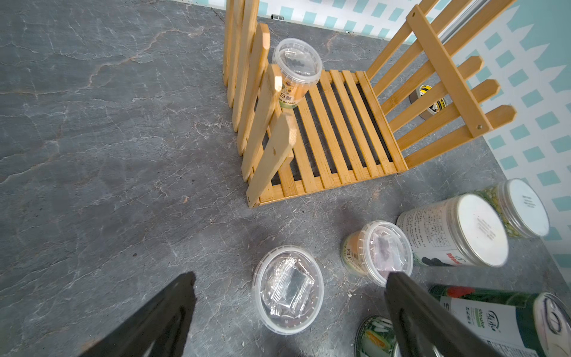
Along the tool's pointing axis, how far past the tip is the large white-lidded jar @ (x=455, y=231)?
A: 12 cm
B: 21 cm
A
My fingers vs the large white-lidded jar @ (x=455, y=231): how far apart, left to right?
A: right: 20 cm
B: left: 20 cm
A
